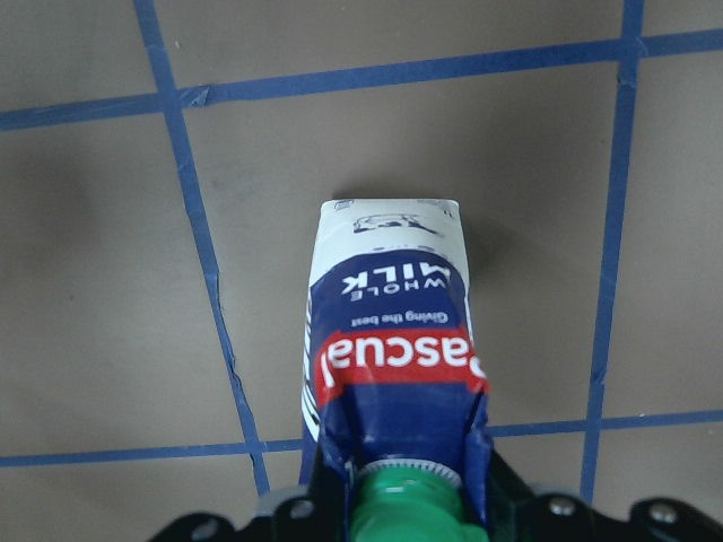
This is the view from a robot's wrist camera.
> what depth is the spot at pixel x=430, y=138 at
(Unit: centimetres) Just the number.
28.3
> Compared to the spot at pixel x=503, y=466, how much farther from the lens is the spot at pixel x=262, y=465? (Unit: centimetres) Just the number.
25.2
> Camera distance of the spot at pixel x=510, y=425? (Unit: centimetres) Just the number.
36.2
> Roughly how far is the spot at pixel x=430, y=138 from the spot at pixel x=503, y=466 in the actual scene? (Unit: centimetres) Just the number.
19.3
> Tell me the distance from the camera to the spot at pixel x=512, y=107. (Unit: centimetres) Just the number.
27.5
